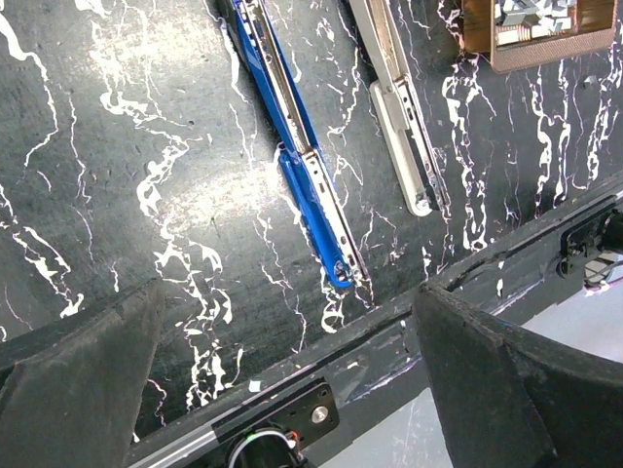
Operator: How far off is the spot at <571, 409> from the spot at <562, 277>, in cm?
Robot: About 66.7 centimeters
Operator: Quick check: how far is the spot at <170, 394> from the spot at <232, 42>, in cm?
Robot: About 30.7 centimeters
Operator: i need the depth for the spot at <571, 409>
(in cm)
Robot: About 6.7 centimeters
Operator: What's the distance to the spot at <170, 394> from the camera position, in cm?
Robot: About 37.5 centimeters
Operator: Please tell me the depth of the spot at <577, 35> as seen from the camera. (in cm)
Robot: About 45.9 centimeters
Operator: What's the camera depth reading for the spot at <116, 332>, in cm?
Robot: About 10.9 centimeters
Operator: how far the spot at <567, 47> from the spot at <116, 332>
(in cm)
Robot: About 52.0 centimeters
